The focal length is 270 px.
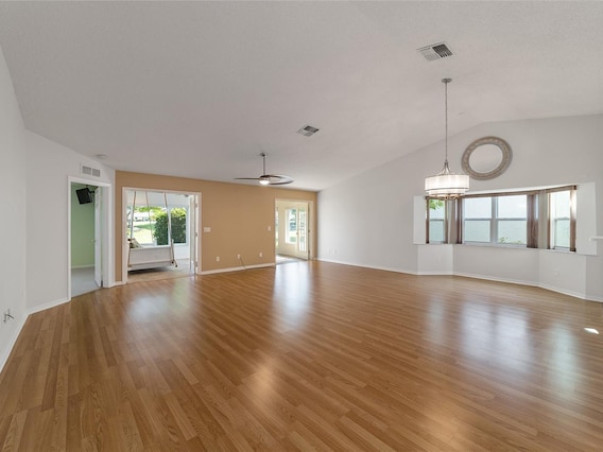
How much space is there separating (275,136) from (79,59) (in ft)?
9.25

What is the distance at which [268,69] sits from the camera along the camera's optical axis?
316 cm

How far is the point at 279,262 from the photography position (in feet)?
30.5

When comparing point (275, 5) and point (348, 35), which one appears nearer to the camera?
point (275, 5)

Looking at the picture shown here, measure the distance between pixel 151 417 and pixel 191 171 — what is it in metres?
5.48

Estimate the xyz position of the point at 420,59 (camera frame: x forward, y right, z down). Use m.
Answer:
(3.32, 1.48, -2.05)

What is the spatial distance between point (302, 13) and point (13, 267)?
4233 millimetres

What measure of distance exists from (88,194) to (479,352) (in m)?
8.15

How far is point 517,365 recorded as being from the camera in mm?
2521

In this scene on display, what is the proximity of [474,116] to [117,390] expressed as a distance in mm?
6803

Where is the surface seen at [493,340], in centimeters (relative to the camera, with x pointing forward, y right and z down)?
(307, 220, 131)

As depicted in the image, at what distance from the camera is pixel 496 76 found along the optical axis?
12.3 feet

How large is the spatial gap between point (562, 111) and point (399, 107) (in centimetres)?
293

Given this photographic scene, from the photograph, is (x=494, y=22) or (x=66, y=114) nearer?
(x=494, y=22)

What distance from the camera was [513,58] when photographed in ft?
10.7

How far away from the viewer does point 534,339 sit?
10.1 ft

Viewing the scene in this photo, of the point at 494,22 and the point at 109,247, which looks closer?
the point at 494,22

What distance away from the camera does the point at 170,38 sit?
2552mm

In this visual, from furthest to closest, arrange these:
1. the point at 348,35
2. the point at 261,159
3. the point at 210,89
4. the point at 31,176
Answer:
the point at 261,159 > the point at 31,176 > the point at 210,89 > the point at 348,35

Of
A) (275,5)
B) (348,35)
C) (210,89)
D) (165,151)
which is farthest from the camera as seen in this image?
(165,151)

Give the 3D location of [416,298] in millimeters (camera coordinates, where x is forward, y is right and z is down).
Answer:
(4779, 2051, 1292)

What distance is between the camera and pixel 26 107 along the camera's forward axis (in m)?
3.46

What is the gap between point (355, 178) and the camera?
8.51m
